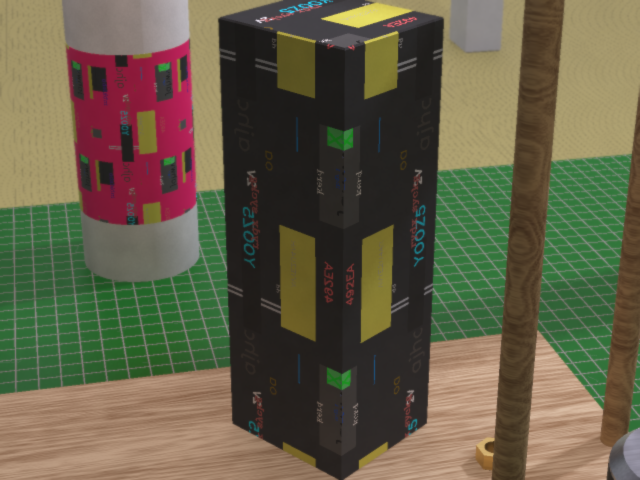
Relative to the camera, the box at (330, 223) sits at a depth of 55.2 centimetres.
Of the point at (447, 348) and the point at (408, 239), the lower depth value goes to the point at (408, 239).
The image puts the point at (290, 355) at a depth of 59.9 centimetres.
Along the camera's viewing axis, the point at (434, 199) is 59.5 centimetres out.
